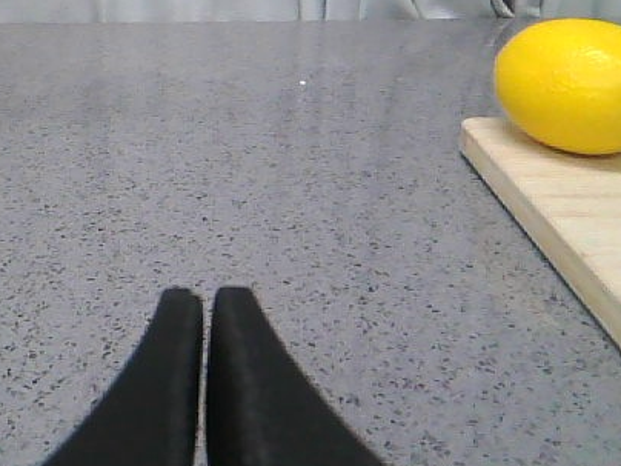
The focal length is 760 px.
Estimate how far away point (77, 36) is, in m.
0.69
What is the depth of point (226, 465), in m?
0.09
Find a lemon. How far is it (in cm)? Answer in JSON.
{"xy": [584, 83], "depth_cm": 34.5}
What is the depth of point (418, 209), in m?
0.37
